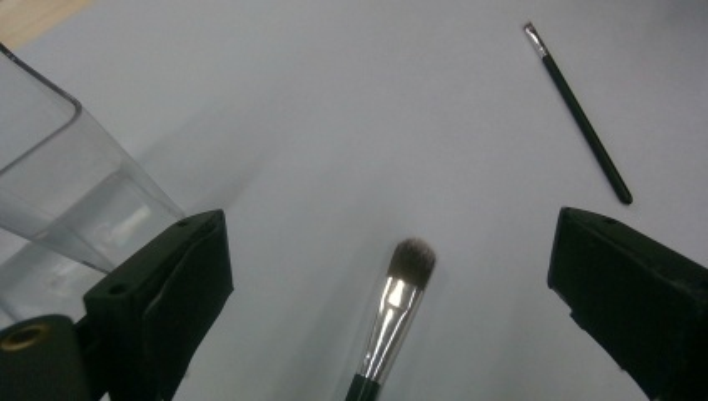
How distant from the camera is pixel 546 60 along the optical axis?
9.76 inches

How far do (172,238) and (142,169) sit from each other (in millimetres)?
156

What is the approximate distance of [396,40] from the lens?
0.258 metres

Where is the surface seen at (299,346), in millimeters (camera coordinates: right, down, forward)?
(-24, 68, 166)

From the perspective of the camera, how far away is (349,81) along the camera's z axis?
241 mm

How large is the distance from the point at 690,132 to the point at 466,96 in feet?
0.454

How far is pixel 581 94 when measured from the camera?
23.8 cm

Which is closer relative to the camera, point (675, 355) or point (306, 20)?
point (675, 355)

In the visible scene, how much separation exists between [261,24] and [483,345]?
25.4cm

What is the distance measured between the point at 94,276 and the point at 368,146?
0.158 metres

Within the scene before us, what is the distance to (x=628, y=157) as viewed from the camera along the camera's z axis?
215mm

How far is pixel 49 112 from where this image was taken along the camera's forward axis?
15.6cm

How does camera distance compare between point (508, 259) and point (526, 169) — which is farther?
point (526, 169)

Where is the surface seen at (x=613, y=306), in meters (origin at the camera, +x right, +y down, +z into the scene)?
(0.053, 0.022, 0.073)

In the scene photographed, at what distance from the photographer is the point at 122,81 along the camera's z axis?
0.779 feet

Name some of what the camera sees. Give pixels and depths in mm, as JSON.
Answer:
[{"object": "liner brush", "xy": [578, 114], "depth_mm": 226}]

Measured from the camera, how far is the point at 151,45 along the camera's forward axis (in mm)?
253

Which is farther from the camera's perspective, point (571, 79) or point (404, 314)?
point (571, 79)
